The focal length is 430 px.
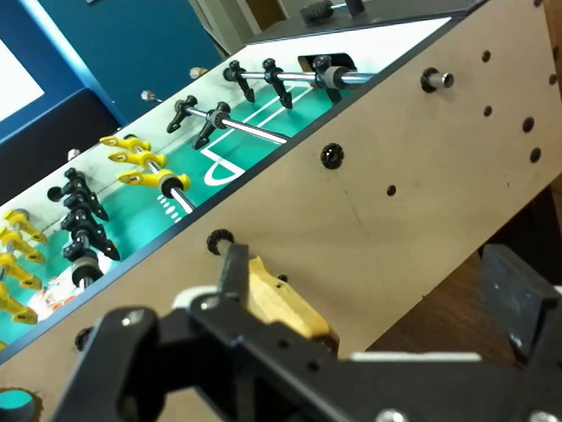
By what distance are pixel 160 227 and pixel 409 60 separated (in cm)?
44.4

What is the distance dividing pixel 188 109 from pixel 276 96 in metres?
0.187

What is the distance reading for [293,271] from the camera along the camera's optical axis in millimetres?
471

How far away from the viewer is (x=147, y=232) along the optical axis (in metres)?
0.694

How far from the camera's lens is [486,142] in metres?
0.530

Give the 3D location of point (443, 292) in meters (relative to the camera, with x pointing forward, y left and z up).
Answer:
(1.193, -0.451, -0.225)

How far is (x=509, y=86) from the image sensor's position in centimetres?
52.1

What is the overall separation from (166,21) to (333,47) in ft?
4.018

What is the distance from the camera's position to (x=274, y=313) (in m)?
0.279

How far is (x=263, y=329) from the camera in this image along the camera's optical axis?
97 millimetres

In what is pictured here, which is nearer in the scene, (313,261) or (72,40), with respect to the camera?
(313,261)

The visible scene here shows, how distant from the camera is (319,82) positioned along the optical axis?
0.640m

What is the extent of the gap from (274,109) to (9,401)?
0.626 meters

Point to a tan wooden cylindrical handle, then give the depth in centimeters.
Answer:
(294, 308), 27.3 centimeters

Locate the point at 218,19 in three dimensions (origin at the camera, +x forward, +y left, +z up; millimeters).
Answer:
(3680, 537, 1634)

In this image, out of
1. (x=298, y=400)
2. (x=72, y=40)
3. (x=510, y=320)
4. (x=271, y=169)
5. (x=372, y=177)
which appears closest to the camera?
(x=298, y=400)

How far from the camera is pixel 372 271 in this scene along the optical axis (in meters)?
0.516

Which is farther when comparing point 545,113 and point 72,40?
point 72,40
